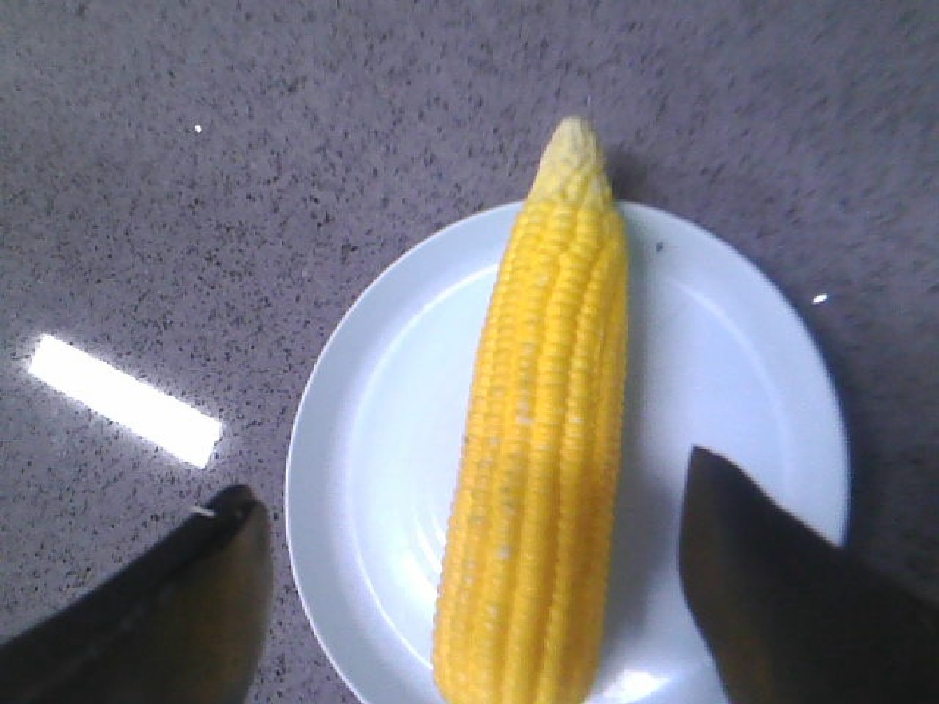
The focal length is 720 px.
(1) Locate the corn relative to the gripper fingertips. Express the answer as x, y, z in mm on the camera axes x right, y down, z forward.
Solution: (14, 29, 80)
